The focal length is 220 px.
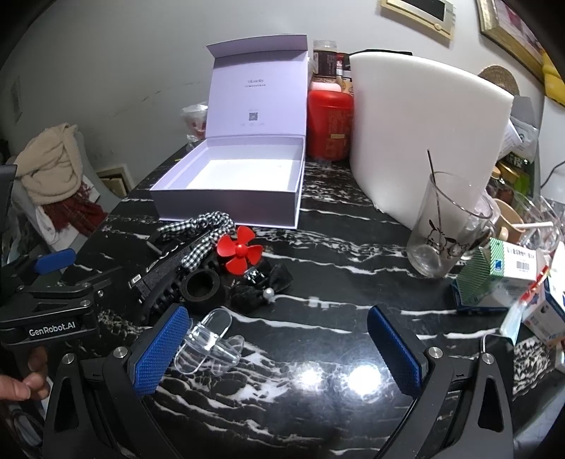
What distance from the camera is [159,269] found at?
21.8 centimetres

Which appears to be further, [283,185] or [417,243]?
[283,185]

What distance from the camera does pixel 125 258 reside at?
26.5 cm

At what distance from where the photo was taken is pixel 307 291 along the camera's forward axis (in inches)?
8.90

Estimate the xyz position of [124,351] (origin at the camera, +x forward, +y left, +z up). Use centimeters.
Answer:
(6.3, 6.2, -4.4)

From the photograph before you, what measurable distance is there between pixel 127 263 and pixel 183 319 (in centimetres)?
22.7

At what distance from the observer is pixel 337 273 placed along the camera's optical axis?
0.240 metres

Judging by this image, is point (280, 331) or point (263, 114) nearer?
point (280, 331)

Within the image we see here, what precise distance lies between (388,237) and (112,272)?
0.321 m

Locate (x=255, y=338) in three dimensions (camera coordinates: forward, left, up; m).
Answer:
(0.190, 0.022, -0.092)

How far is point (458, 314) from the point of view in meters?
0.184

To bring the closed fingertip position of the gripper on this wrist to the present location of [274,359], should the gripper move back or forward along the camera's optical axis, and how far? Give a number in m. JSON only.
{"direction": "forward", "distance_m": 0.046}

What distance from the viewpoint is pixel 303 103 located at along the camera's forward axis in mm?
385

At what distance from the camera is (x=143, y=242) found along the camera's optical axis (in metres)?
0.288

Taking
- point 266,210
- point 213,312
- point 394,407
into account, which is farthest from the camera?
point 266,210

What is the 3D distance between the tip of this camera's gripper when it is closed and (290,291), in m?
0.100

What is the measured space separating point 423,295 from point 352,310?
9.4 centimetres

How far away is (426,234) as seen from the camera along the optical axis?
20.1 centimetres

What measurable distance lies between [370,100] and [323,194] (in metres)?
0.182

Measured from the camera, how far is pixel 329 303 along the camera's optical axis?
21.4cm

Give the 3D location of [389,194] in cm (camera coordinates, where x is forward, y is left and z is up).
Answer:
(29.9, -17.1, 7.2)

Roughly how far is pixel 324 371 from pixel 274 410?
5.6cm

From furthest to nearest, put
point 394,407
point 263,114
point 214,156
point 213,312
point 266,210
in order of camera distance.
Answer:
point 214,156
point 263,114
point 266,210
point 213,312
point 394,407

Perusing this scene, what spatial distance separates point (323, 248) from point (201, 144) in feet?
1.127

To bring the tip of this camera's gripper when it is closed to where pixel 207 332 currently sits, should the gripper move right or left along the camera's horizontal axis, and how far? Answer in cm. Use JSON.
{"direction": "left", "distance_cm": 6.3}

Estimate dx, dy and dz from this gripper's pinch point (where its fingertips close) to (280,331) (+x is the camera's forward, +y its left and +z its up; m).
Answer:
(0.066, -0.001, -0.049)

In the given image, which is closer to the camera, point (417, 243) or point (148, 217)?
point (417, 243)
